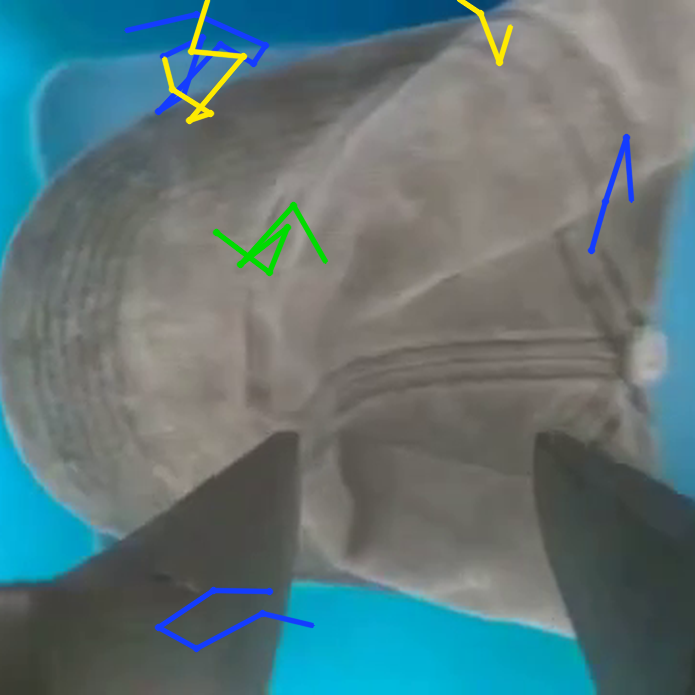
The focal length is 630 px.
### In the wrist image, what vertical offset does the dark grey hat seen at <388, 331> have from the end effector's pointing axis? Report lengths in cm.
1.7 up

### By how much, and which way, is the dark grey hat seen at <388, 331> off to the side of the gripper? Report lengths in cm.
0.6 left

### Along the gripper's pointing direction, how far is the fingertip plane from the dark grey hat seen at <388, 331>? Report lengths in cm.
1.8

